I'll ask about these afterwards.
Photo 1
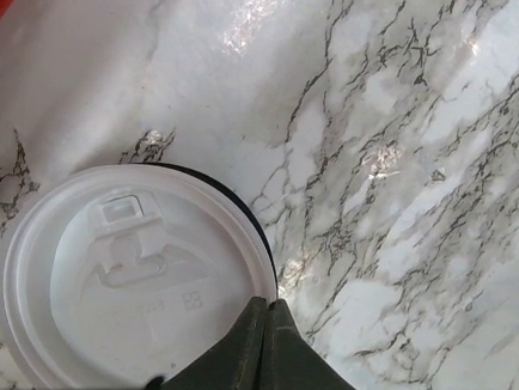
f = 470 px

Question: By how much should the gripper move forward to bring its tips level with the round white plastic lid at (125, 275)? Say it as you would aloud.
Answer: One inch.

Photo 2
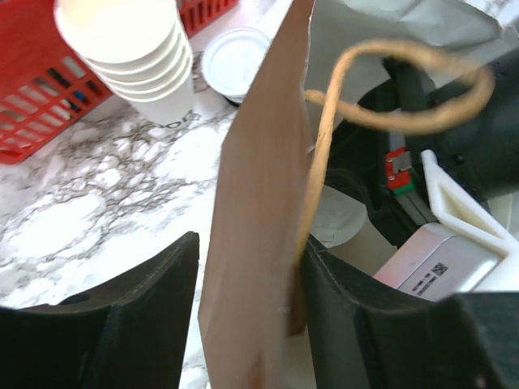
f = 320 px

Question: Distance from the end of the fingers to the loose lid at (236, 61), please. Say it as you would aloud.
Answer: Twelve inches.

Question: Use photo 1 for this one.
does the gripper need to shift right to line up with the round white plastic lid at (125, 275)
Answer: No.

